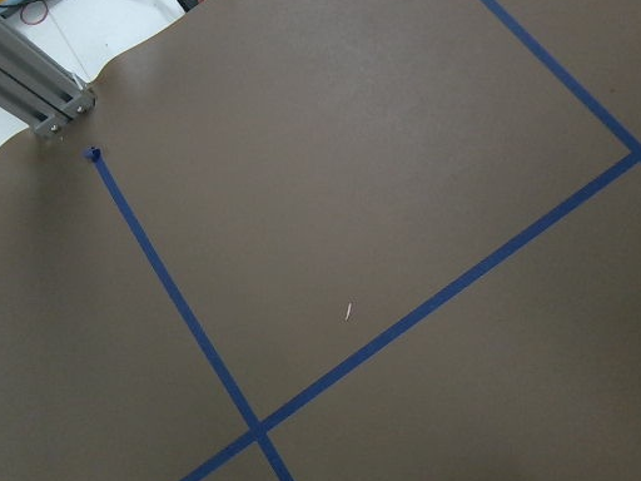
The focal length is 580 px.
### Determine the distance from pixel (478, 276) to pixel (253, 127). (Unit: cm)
approximately 25.6 centimetres

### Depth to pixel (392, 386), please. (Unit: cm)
approximately 47.3 centimetres

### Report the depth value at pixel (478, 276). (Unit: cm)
approximately 47.9 centimetres

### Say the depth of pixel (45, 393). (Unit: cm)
approximately 54.5 centimetres

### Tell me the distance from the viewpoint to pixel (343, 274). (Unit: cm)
approximately 50.6 centimetres

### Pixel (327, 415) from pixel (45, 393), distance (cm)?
approximately 27.0 centimetres

